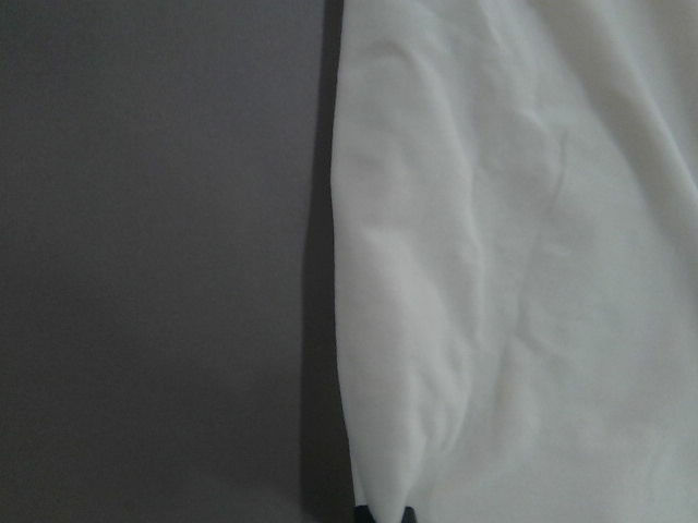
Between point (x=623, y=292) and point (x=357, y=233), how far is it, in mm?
108
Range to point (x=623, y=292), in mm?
191
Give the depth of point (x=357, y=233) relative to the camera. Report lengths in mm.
159
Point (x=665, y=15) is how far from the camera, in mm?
198
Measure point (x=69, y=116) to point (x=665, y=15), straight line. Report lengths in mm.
217
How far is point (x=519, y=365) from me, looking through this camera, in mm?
178
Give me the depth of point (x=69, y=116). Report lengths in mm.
141
